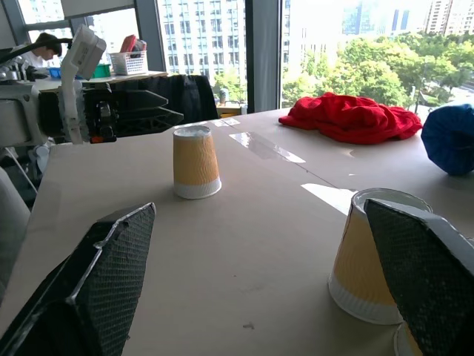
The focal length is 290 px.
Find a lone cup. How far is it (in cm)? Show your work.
Position in the image: (197, 162)
Edges: (195, 125), (197, 199)
Apparent size = √((197 - 195)² + (199 - 125)²) = 74 px
Actual size ≈ 9.8 cm
Depth = focal length · actual size / apparent size = 290 · 9.8 / 74 = 38.4 cm
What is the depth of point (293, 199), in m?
0.378
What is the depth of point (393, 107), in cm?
59.9
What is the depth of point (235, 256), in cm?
29.0
